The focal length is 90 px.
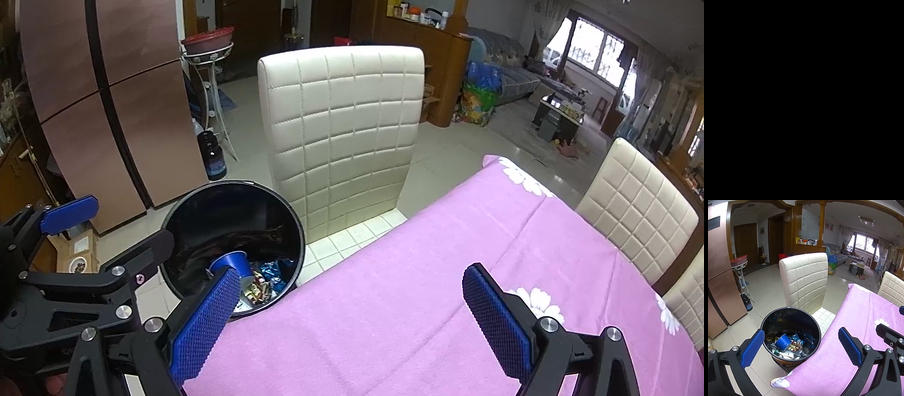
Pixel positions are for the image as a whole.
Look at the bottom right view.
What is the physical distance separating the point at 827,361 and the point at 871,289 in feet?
9.571

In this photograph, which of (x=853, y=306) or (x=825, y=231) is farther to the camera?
(x=825, y=231)

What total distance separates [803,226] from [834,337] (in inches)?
113.21

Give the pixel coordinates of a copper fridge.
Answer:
(711,275)

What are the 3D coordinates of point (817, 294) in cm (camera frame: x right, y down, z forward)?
(8.9, -3.0, 71.0)

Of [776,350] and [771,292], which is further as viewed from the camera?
[771,292]

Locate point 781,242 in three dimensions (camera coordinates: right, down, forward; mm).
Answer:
(-948, -2212, 3112)

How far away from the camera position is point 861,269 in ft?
9.143

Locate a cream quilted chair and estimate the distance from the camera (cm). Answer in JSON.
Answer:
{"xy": [805, 281], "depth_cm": 54.9}

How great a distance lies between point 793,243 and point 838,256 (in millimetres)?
2361

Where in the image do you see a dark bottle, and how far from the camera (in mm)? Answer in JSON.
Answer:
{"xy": [747, 302], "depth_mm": 1313}

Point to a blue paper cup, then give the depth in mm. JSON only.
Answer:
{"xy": [783, 342], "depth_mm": 382}

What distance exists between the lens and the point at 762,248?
319.5cm

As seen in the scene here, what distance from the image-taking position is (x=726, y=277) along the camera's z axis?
80.8 centimetres

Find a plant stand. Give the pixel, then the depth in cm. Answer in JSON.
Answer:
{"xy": [740, 267], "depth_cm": 112.9}

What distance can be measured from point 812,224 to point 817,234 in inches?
15.05

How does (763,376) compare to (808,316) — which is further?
(763,376)

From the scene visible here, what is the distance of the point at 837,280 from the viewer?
2511mm

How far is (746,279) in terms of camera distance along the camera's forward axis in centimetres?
234.1

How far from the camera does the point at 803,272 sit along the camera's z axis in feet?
1.646

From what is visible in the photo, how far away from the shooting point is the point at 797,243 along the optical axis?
7.648ft

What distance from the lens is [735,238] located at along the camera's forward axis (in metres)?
2.185

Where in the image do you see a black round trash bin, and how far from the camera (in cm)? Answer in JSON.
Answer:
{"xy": [817, 328], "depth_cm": 35.1}
